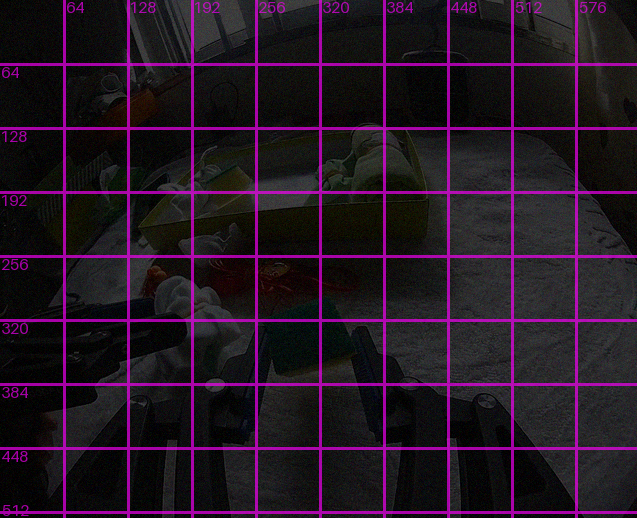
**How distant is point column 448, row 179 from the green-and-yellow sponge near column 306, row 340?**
Best guess: 22.0cm.

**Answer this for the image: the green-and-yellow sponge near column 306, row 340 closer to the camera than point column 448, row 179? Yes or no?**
yes

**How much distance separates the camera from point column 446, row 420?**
Roughly 6.2cm from the viewpoint.

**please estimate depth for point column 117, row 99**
Its depth is about 40.4cm.

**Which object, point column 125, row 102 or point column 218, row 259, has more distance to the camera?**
Point column 125, row 102 is deeper.

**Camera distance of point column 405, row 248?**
18.5cm.

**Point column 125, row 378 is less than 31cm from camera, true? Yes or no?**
yes

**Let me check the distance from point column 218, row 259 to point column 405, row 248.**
That's roughly 13.7cm.

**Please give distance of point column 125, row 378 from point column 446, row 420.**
~21.2cm

